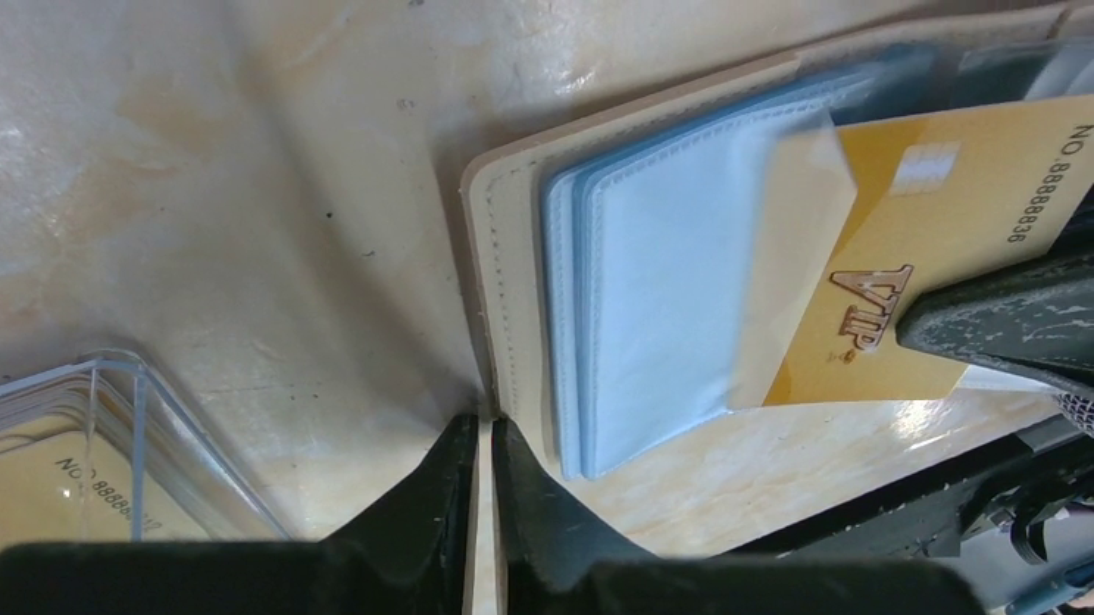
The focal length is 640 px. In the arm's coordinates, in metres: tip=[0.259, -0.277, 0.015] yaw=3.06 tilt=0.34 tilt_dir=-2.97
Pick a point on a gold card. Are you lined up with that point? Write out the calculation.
Gold card: pixel (975, 175)
Where the gripper would land: (477, 426)
Error right in the picture ≈ 0.086 m
Error up in the picture ≈ 0.063 m
Picture right, in the arm's axes = (cos(yaw), sin(yaw)) = (cos(3.06), sin(3.06)) = (-0.997, 0.082)
Picture up, in the arm's axes = (-sin(yaw), cos(yaw)) = (-0.082, -0.997)
Move = error right × picture right + error up × picture up = 0.086 × (-0.997, 0.082) + 0.063 × (-0.082, -0.997) = (-0.091, -0.056) m
Target = tip + move = (0.259, -0.277) + (-0.091, -0.056) = (0.168, -0.333) m
Distance to move = √((-0.091)² + (-0.056)²) = 0.107 m
Lined up (within 0.02 m)? 0.107 ≥ 0.02, so no
